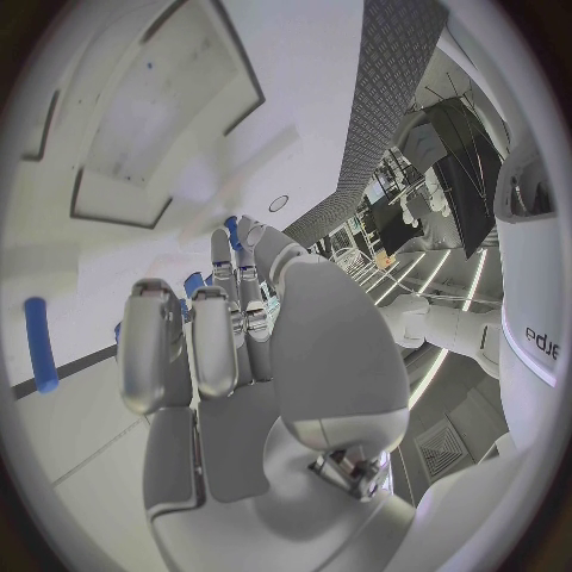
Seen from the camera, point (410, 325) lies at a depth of three hundred twenty-nine millimetres.
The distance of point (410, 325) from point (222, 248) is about four hundred fifty-one millimetres.
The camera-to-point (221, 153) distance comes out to sixty-seven millimetres.
